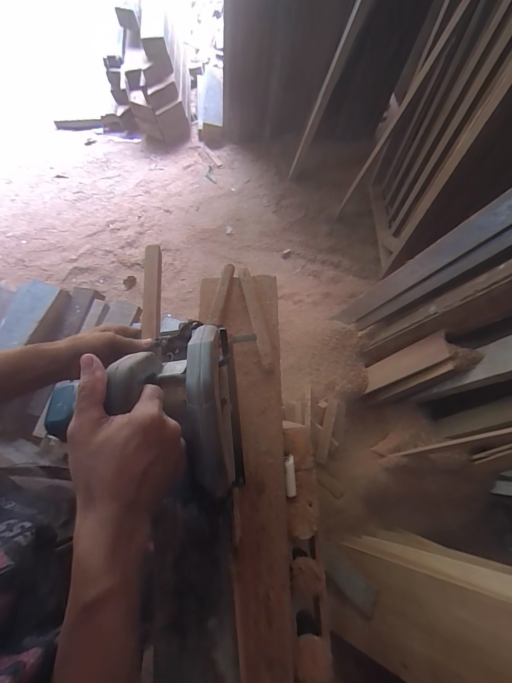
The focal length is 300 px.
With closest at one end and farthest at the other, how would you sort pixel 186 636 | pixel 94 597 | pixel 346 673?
pixel 94 597
pixel 186 636
pixel 346 673

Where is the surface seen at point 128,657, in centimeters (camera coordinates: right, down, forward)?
(-9.5, 23.4, 22.6)

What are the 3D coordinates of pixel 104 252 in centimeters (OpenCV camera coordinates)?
(-74.0, -43.4, 148.7)

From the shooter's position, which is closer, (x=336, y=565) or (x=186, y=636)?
(x=186, y=636)

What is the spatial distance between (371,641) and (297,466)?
0.601m

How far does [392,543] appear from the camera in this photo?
87.7 cm

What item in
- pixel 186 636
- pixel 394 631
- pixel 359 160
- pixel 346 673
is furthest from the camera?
pixel 359 160

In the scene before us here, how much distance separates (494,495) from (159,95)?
210.1 cm

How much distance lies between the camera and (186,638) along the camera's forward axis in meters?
0.362

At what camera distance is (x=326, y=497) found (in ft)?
3.320

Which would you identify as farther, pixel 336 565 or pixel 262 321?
pixel 336 565

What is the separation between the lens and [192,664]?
0.355 metres

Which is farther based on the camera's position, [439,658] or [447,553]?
[447,553]

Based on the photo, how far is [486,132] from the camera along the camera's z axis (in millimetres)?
778

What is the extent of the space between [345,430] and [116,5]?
7.027 ft

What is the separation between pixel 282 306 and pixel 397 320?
58.4cm

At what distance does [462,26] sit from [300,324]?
101.5cm

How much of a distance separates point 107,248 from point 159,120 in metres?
0.771

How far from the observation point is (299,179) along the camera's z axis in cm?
165.3

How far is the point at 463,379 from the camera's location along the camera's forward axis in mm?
756

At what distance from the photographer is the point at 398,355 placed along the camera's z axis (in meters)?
0.899

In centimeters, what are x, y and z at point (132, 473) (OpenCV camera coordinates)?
(-10.5, 11.2, 25.8)

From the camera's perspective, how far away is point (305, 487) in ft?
1.697
